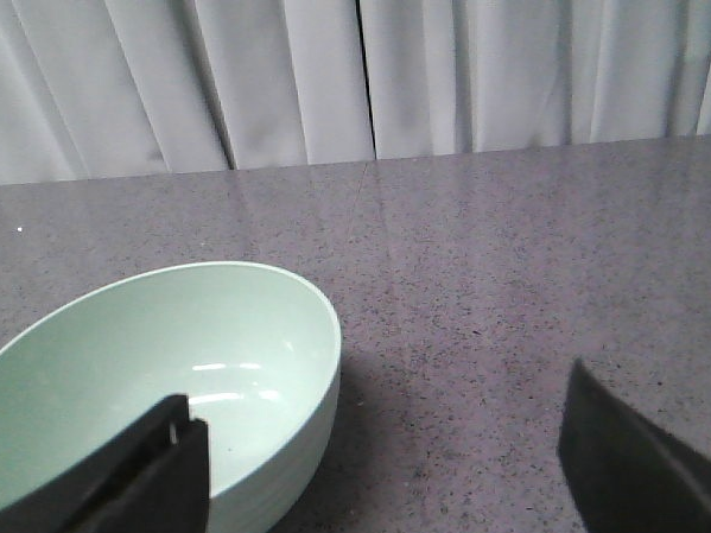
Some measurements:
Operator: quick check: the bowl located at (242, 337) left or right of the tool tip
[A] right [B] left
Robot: [B]
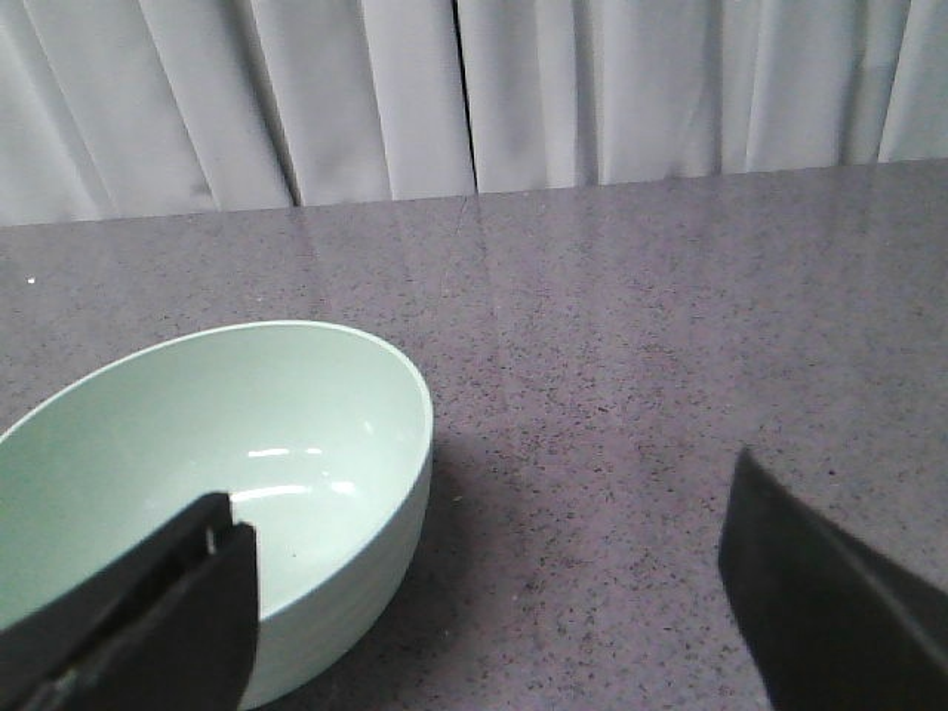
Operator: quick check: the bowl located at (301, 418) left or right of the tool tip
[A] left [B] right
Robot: [A]
